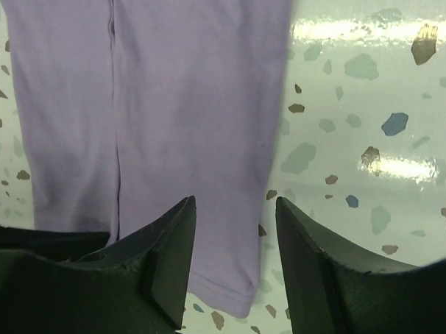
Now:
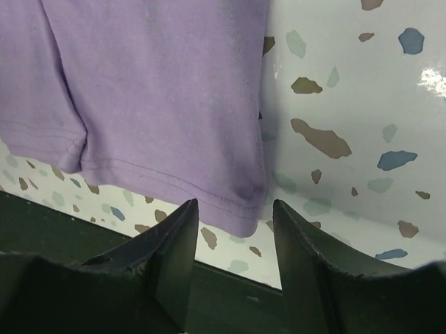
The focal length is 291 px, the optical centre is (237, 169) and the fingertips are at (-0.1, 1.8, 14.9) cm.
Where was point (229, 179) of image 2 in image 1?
[233, 274]
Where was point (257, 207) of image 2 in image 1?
[252, 296]
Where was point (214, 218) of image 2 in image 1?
[220, 304]
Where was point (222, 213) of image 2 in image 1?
[226, 299]
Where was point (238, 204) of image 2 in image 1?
[238, 293]
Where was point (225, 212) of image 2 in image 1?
[228, 298]
